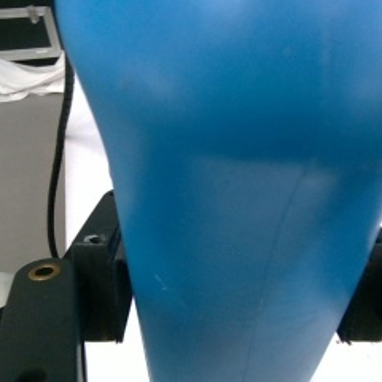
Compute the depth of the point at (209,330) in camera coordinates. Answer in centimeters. 7.0
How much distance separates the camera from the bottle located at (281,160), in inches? 1.7
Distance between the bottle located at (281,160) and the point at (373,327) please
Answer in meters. 0.059
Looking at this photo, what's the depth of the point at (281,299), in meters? 0.063
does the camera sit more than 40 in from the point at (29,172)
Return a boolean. True
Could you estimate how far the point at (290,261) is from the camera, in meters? 0.056
